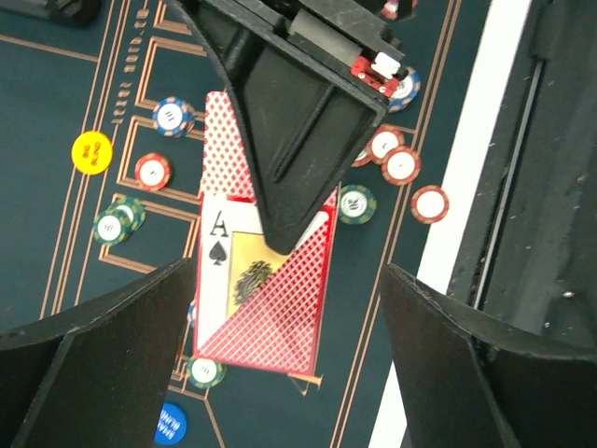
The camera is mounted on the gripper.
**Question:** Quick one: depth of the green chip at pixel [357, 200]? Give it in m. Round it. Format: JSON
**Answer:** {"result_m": 0.38}

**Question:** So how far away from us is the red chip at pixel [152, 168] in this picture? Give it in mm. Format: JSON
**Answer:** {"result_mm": 404}

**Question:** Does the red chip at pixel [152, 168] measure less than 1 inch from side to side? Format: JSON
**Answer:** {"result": false}

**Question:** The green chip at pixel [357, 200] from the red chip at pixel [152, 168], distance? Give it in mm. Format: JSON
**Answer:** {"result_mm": 227}

